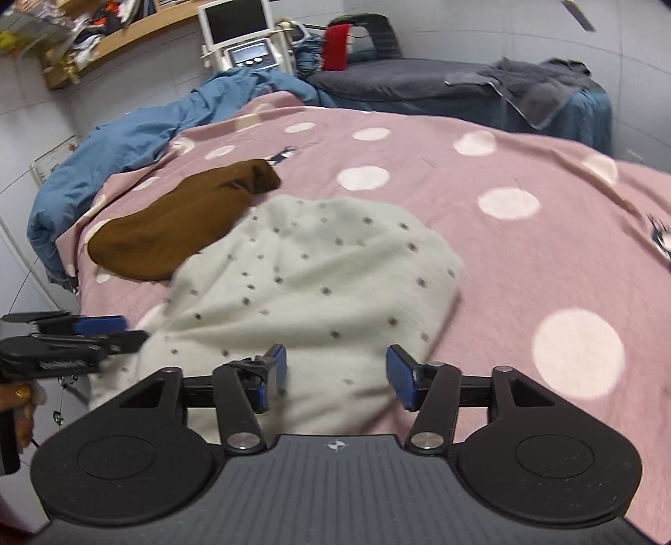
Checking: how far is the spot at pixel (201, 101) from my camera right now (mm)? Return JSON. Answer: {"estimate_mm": 770}
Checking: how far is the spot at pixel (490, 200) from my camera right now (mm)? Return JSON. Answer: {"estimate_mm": 289}
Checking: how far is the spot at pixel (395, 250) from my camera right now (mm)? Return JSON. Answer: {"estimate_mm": 175}
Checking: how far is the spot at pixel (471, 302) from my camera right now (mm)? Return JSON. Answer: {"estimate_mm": 198}
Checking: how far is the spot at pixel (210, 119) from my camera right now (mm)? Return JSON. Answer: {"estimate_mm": 752}
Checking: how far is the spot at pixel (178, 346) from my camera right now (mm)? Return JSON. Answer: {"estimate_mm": 179}
